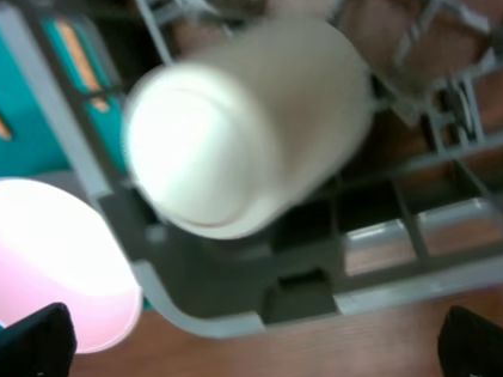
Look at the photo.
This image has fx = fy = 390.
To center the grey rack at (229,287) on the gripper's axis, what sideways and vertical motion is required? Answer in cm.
1.1 centimeters to the left, then 3.9 centimeters down
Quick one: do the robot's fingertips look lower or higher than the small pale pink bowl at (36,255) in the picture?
lower
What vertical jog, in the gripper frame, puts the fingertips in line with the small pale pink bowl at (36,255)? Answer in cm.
8.3 centimeters down
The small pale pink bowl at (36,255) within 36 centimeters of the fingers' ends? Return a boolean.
true
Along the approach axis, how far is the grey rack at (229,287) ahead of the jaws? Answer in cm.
6.2 centimeters
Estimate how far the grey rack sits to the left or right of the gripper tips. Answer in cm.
1.1 centimeters to the left
